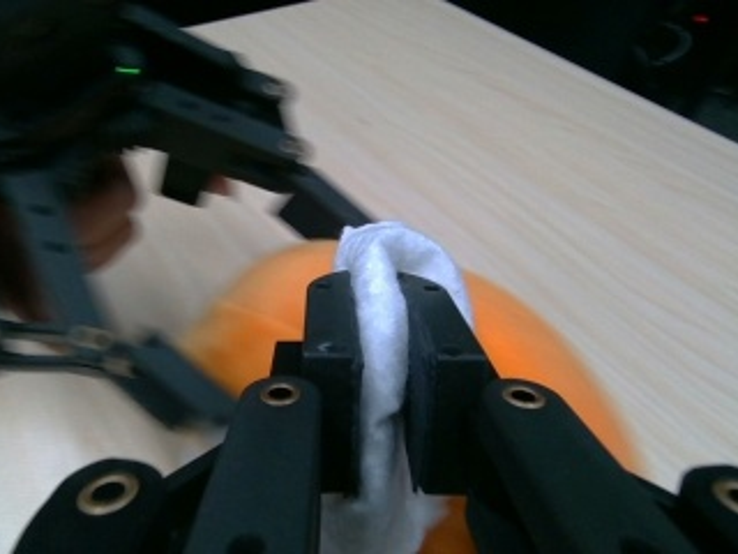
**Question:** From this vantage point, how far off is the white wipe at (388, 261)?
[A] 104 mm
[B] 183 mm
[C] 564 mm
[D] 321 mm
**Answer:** A

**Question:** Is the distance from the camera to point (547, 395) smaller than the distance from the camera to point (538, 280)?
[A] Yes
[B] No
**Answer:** A

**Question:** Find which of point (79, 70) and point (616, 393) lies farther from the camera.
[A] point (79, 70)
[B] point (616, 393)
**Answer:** B

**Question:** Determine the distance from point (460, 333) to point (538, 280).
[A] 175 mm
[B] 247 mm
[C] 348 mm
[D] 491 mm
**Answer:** B

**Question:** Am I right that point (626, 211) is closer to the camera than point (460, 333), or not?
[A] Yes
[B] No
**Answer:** B

